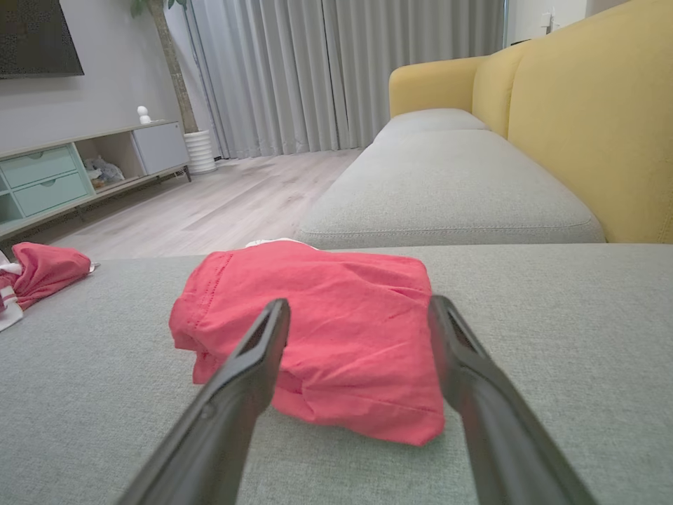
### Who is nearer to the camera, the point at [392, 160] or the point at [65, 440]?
The point at [65, 440] is nearer the lens.

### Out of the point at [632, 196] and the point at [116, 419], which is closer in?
The point at [116, 419] is nearer.

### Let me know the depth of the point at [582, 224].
55.9cm or so.

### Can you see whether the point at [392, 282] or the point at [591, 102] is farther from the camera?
The point at [591, 102] is farther.

